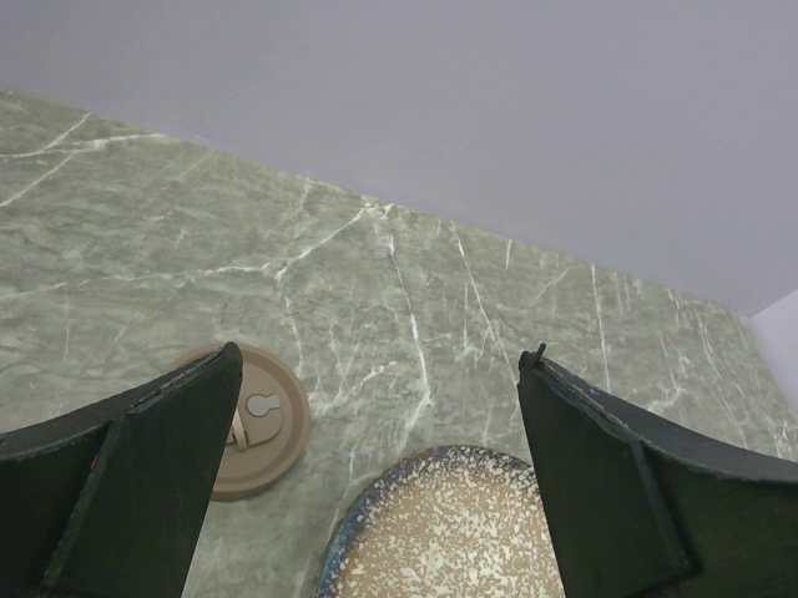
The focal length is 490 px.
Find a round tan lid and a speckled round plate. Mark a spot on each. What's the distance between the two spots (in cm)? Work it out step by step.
Round tan lid: pixel (267, 439), depth ≈ 35.6 cm
Speckled round plate: pixel (450, 523), depth ≈ 38.4 cm
Gap across the image ≈ 15.7 cm
Depth gap = 38.4 − 35.6 = 2.8 cm
Straight-line distance = √(gap across the image² + depth gap²) = √(15.7² + 2.8²) = 15.9 cm
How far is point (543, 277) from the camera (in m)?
0.651
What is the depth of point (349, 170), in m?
0.575
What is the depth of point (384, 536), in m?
0.357
